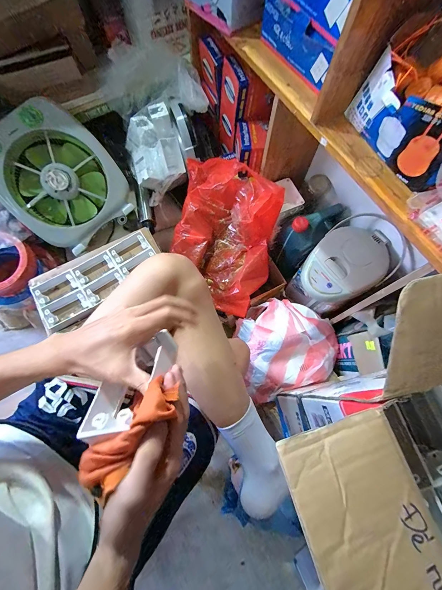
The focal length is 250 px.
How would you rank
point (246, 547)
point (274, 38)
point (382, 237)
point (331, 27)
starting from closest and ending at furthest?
point (331, 27), point (274, 38), point (382, 237), point (246, 547)

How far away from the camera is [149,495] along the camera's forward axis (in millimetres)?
230

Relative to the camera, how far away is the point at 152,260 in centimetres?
43.4

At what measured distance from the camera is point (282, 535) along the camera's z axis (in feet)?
2.53

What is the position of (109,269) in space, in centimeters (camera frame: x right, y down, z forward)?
(-34.9, -8.0, 79.0)

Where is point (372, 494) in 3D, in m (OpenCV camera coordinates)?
(0.130, 0.171, 0.216)

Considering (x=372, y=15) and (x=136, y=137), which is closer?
(x=372, y=15)

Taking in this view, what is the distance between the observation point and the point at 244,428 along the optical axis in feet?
1.46

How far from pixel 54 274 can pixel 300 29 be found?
0.88 metres

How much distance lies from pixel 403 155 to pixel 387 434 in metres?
0.46

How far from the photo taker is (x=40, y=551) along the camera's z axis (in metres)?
0.29

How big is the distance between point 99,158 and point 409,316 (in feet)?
3.29

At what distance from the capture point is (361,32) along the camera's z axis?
0.39 meters

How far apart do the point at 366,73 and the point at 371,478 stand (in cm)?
62.6

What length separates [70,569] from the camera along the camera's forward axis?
0.31m

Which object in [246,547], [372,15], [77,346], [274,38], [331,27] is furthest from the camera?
[246,547]

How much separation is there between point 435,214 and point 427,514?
0.42m

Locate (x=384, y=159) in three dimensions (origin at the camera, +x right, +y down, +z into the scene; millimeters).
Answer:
(318, -263, 488)

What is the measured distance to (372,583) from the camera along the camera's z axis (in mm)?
189

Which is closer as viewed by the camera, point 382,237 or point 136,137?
point 382,237

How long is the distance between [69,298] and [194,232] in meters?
0.45

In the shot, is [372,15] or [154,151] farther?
[154,151]

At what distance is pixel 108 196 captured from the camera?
0.88 meters
